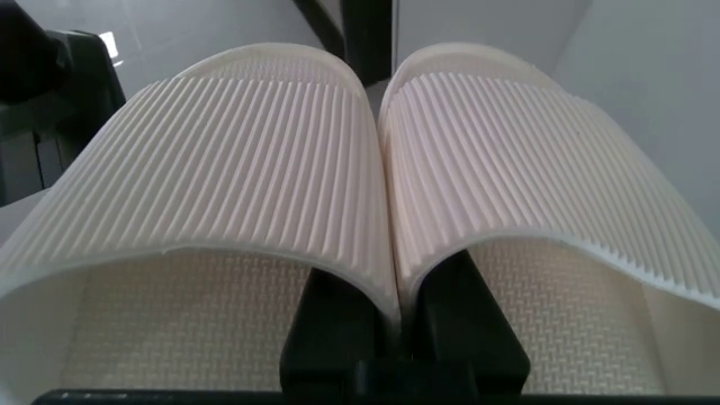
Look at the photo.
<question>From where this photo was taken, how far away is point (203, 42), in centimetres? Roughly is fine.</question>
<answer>109 centimetres.</answer>
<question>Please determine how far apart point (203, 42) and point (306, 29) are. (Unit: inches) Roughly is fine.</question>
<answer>12 inches.</answer>
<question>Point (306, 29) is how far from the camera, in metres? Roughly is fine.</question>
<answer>1.06 metres.</answer>
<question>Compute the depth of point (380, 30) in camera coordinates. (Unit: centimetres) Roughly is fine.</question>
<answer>82 centimetres.</answer>
